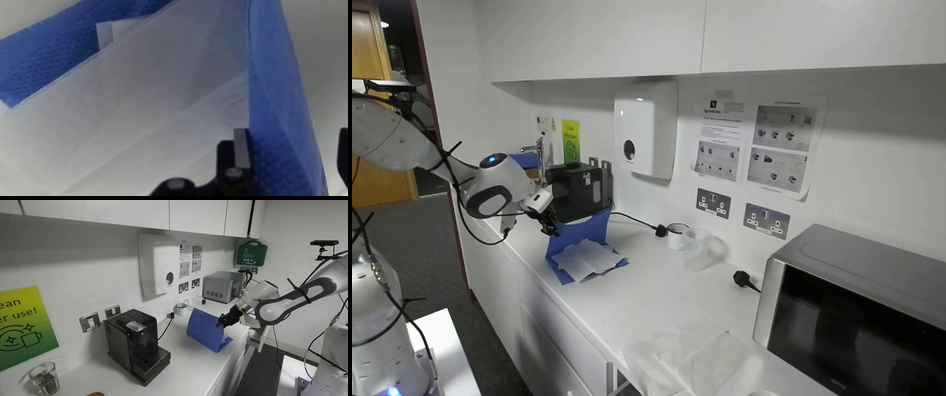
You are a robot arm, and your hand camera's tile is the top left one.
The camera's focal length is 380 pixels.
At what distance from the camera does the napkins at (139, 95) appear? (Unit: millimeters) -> 285 mm
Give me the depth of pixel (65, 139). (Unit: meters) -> 0.293 m
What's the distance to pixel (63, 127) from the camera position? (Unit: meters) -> 0.284 m
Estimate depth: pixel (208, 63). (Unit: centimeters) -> 28.2 cm
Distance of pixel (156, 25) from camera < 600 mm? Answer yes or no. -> yes
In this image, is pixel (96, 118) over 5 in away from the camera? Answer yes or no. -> yes
